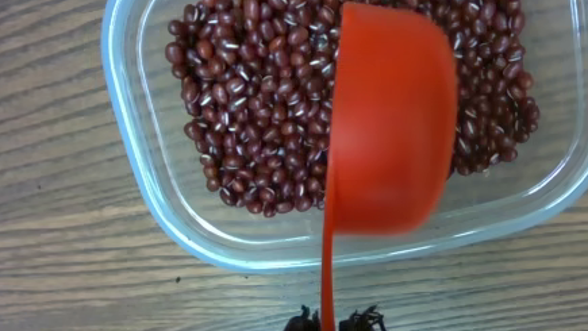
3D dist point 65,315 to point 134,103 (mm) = 171
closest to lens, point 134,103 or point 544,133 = point 134,103
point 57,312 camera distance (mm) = 262
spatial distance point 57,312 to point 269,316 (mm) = 123
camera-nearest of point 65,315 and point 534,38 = point 534,38
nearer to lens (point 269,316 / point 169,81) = point 169,81
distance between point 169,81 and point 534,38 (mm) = 158
